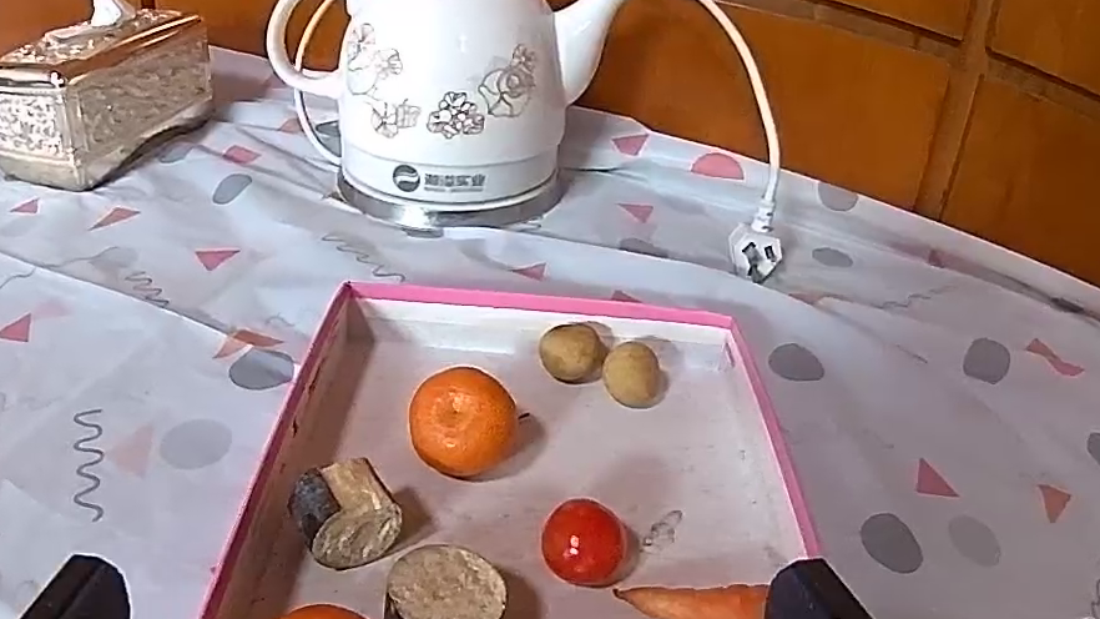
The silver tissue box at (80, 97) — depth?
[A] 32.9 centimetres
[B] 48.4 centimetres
B
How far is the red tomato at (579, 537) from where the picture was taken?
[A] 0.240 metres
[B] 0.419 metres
A
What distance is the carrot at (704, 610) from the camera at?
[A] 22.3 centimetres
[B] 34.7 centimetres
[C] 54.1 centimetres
A
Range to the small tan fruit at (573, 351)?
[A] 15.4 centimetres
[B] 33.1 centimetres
B
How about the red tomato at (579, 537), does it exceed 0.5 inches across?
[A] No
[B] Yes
B
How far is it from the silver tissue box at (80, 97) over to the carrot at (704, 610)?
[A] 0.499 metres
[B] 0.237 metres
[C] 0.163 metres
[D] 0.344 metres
A
